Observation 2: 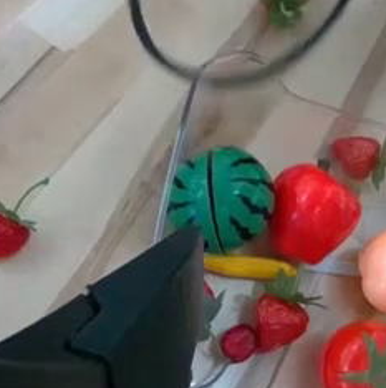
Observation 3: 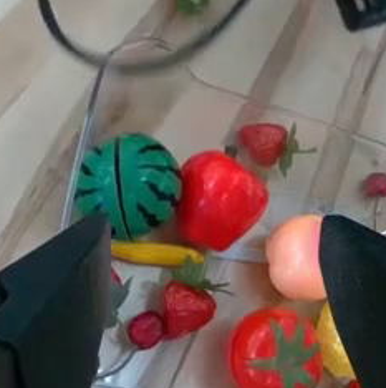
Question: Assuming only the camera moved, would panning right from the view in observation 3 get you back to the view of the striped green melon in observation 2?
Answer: No.

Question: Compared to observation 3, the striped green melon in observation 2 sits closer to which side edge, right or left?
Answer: Right.

